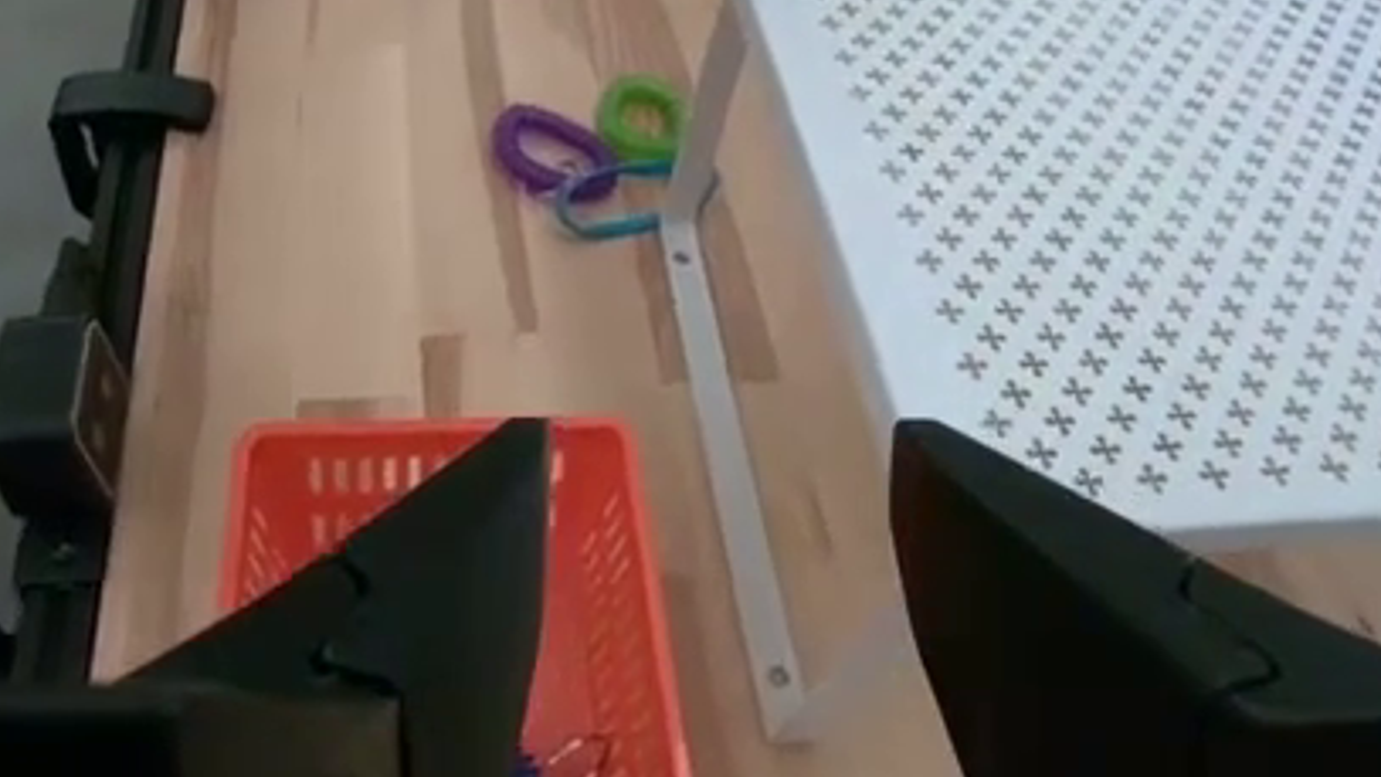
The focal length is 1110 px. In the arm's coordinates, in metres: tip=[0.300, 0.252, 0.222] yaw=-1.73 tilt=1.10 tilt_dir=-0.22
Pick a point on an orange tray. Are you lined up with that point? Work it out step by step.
Orange tray: at (320, 469)
Spot straight below the gripper: below the image
Gap right in the image ≈ -0.073 m
Gap up in the image ≈ 0.112 m
Image right, in the arm's axes = (cos(yaw), sin(yaw)) = (cos(-1.73), sin(-1.73)) = (-0.159, -0.987)
Image up, in the arm's axes = (-sin(yaw), cos(yaw)) = (0.987, -0.159)
Move = gap right × image right + gap up × image up = -0.073 × (-0.159, -0.987) + 0.112 × (0.987, -0.159) = (0.122, 0.054) m
Target = tip + move = (0.300, 0.252) + (0.122, 0.054) = (0.422, 0.306) m
Length of the move = √(0.122² + 0.054²) = 0.133 m
Lined up (within 0.02 m)? 0.133 ≥ 0.02, so no
